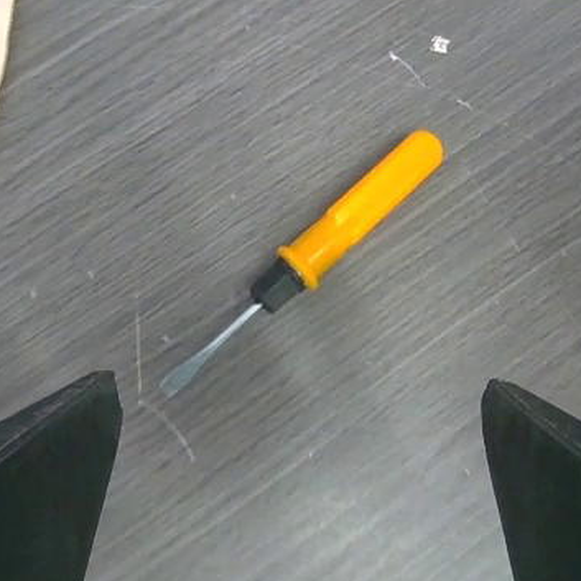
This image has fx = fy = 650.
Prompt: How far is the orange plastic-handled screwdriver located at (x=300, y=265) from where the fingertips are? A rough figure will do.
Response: 8 centimeters

